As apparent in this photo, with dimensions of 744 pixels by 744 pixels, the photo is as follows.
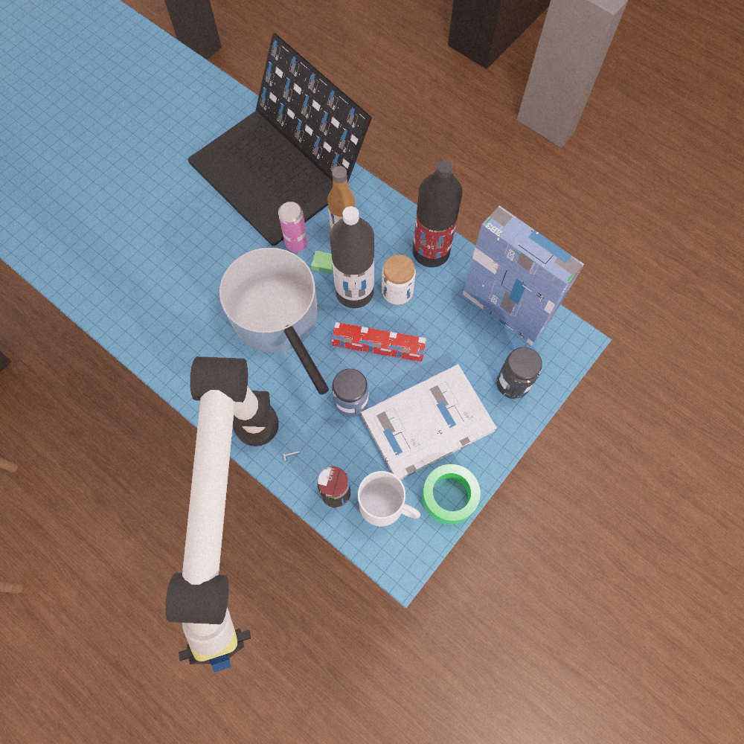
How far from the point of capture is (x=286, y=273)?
5.078ft

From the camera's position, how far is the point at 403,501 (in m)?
1.282

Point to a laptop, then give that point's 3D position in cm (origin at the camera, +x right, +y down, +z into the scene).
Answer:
(285, 143), at (-21.5, -56.5, 168.3)

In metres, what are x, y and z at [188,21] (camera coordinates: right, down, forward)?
(-0.712, -1.362, 2.638)

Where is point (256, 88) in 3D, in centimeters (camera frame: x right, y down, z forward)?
(-46.6, -114.3, 273.6)

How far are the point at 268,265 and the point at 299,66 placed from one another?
0.467 metres

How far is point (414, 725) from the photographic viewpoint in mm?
1929

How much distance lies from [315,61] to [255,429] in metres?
1.979

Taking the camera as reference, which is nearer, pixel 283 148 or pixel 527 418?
pixel 527 418

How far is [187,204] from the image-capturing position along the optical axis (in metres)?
1.634

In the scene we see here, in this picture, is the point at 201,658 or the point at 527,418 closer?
the point at 201,658

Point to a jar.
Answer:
[519, 373]

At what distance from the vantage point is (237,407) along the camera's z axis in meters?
1.188

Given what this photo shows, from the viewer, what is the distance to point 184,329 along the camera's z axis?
151.8 cm

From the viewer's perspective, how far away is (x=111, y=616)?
203.2 cm

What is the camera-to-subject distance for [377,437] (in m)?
1.406

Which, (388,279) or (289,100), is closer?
(388,279)

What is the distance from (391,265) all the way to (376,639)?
116.1cm

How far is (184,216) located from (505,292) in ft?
2.571
